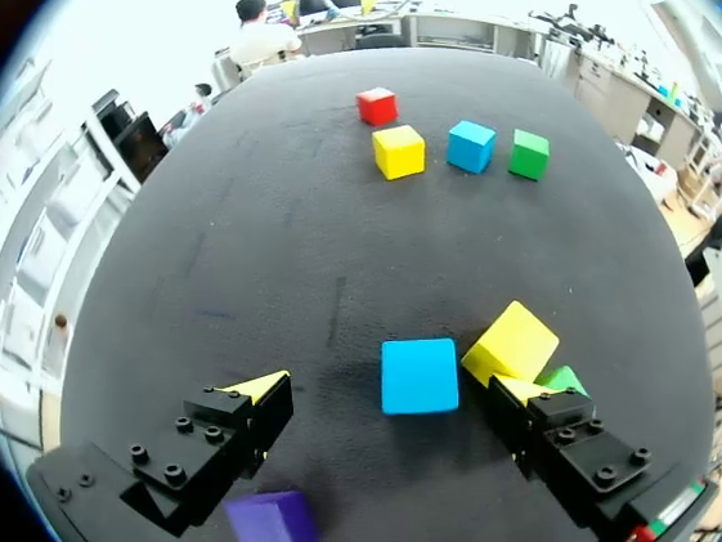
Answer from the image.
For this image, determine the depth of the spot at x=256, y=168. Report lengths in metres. 0.245 m.
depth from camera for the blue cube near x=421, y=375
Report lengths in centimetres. 9.9 cm.
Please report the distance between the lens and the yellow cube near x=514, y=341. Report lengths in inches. 3.9 in.
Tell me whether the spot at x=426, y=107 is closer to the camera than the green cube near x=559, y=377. No.
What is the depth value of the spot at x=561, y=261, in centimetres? 14.6 cm.
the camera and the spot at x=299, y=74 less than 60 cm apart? Yes.
